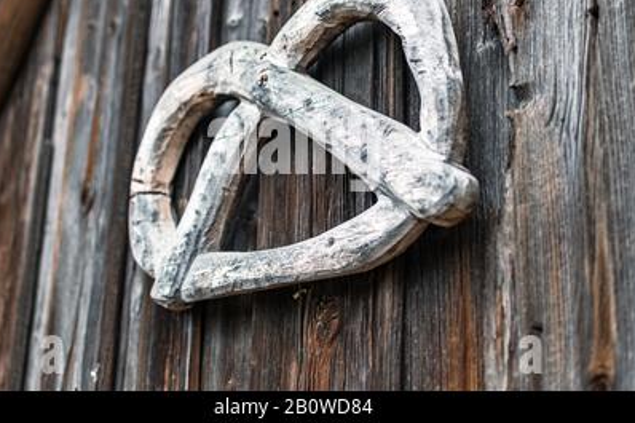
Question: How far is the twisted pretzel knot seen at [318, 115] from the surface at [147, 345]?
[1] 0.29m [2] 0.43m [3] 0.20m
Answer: 2

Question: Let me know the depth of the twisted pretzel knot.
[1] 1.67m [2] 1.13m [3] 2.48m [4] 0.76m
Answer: 1

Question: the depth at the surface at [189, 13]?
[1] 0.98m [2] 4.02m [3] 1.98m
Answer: 3

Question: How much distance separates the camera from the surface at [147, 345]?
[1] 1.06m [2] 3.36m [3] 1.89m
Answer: 3

